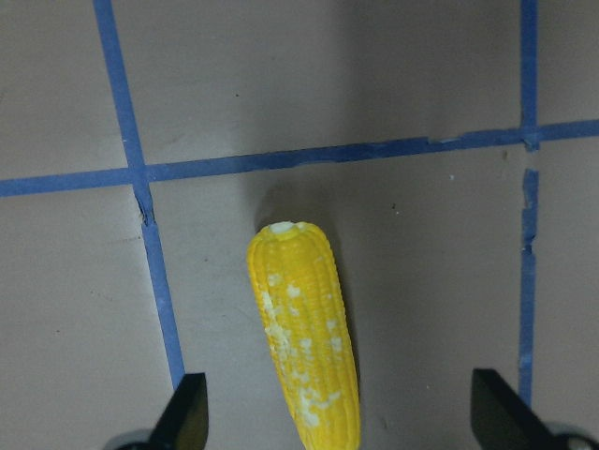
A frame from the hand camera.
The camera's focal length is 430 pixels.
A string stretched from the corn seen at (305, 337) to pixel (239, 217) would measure 8.3 cm.
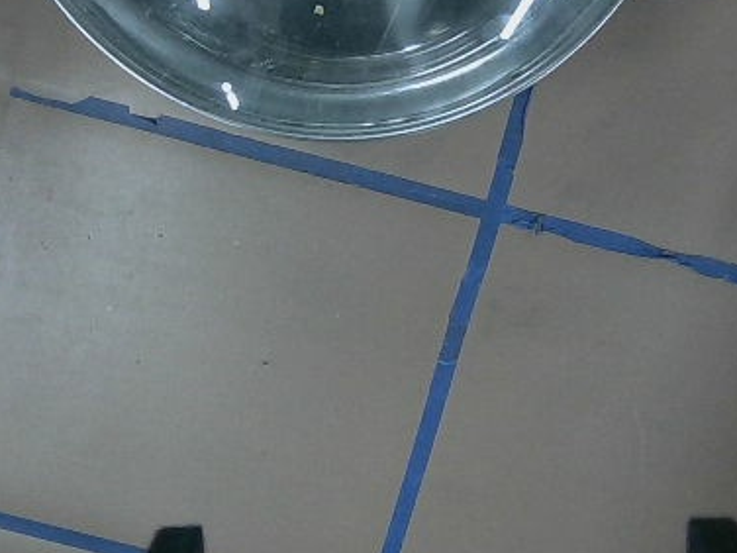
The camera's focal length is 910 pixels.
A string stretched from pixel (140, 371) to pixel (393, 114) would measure 23.6 cm.
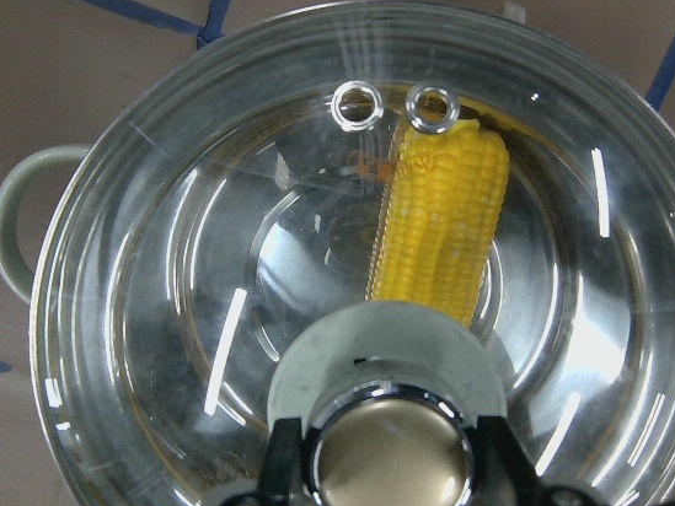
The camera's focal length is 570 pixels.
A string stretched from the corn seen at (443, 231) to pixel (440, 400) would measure 10.9 cm.
